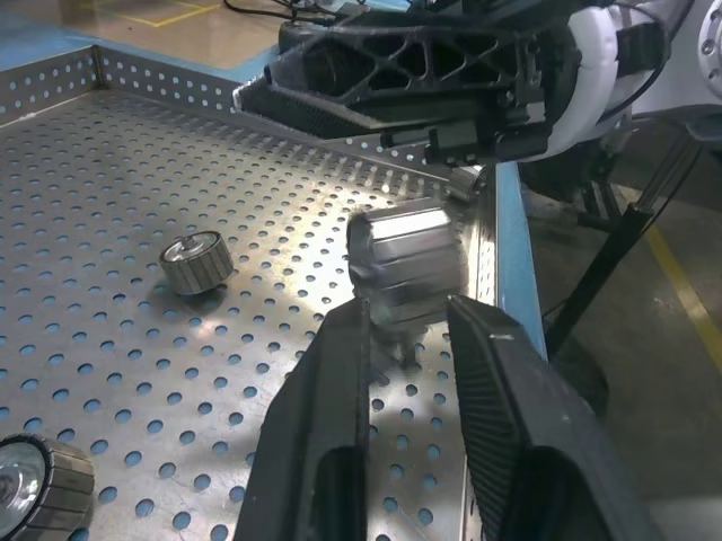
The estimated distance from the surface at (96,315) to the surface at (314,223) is 14.4 centimeters.
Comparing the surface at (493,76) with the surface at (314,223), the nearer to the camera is the surface at (493,76).
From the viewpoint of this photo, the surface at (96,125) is 36.5 centimeters away.
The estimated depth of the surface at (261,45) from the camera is 61.0 centimeters.
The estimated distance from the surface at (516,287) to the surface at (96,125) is 35.4 centimeters.
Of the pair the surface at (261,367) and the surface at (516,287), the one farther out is the surface at (516,287).
